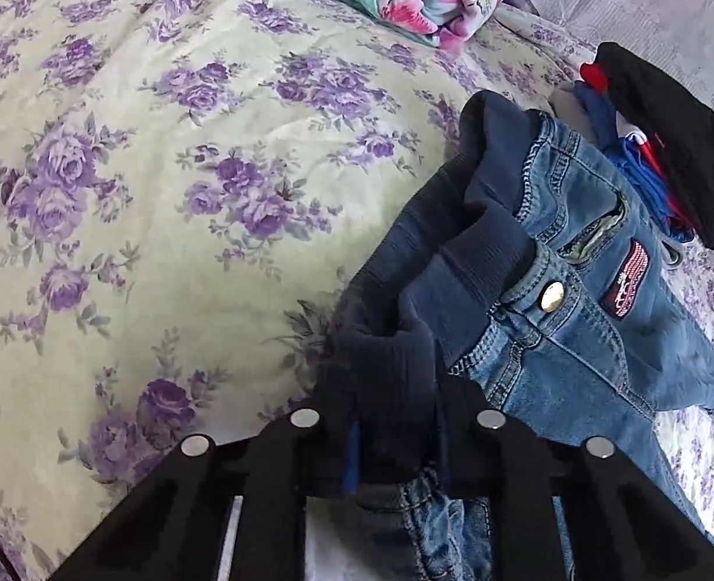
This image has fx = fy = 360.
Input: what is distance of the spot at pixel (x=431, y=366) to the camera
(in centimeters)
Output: 9.7
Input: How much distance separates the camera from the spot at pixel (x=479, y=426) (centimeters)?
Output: 7.5
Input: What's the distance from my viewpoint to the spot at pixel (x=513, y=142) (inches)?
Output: 7.0
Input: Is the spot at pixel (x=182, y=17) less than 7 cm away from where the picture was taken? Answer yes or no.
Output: No.
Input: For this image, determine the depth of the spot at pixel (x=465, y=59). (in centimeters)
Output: 29.8
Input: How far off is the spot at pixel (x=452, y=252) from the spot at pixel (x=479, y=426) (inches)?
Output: 3.2
